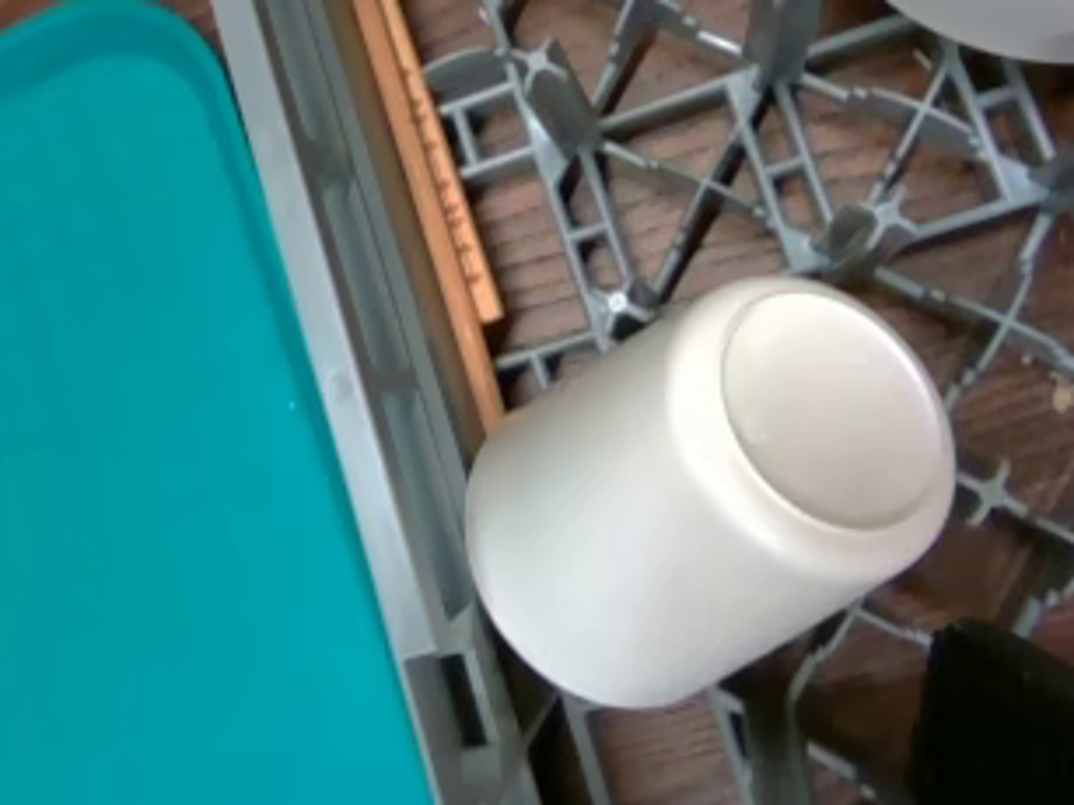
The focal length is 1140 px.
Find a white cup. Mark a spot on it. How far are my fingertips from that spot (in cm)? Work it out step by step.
Where the fingertips would meet: pixel (371, 678), depth ~ 9.5 cm
White cup: pixel (715, 481), depth ~ 18.9 cm
Ahead = object depth - fingertip depth = 18.9 - 9.5 = 9.4 cm
Right of the fingertips ~ 5.7 cm
Down from the fingertips ~ 0.2 cm
Distance = sqrt(ahead**2 + right**2 + down**2) = sqrt(9.4**2 + 5.7**2 + 0.2**2) = 11.0 cm
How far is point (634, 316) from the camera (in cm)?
30.3
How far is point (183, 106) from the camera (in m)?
0.357
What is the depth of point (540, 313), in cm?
31.9
